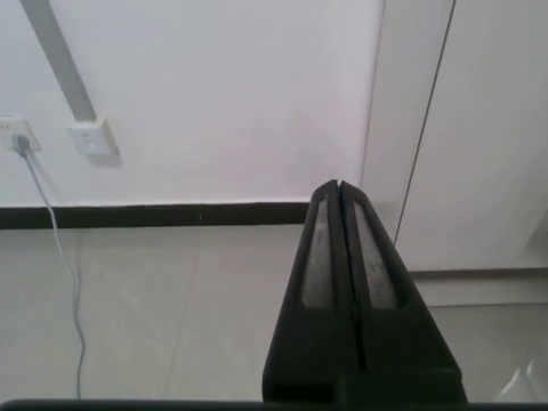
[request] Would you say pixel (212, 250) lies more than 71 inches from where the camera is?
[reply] Nope.
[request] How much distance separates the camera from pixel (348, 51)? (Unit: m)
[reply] 0.593 meters.
